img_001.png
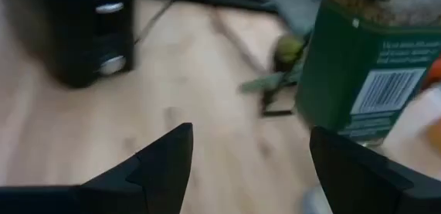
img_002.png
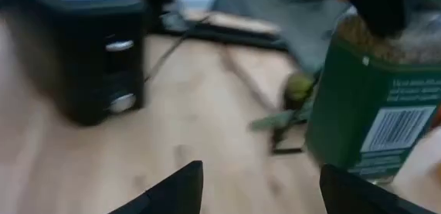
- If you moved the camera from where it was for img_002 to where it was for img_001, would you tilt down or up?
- down
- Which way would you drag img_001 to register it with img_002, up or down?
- down
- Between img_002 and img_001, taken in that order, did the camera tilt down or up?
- down
